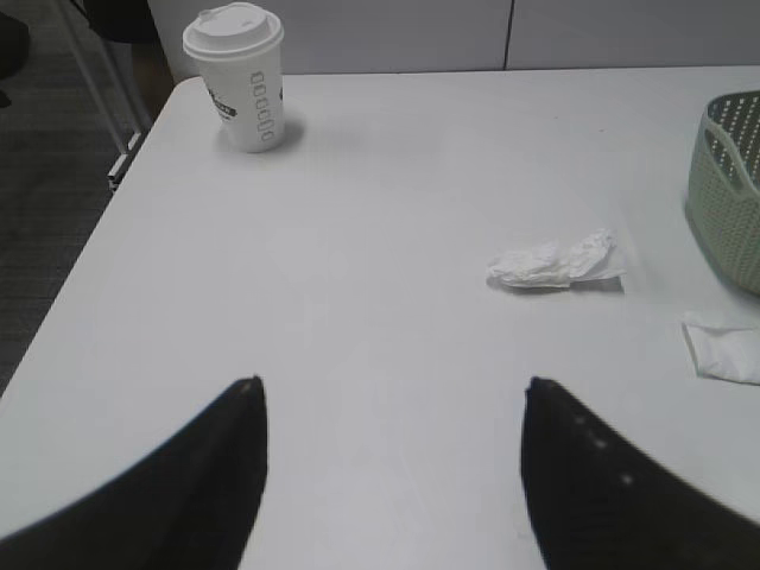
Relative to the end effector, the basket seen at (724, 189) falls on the right.
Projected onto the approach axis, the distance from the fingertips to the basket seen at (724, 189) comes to 31.6 centimeters.
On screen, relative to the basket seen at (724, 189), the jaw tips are lower.
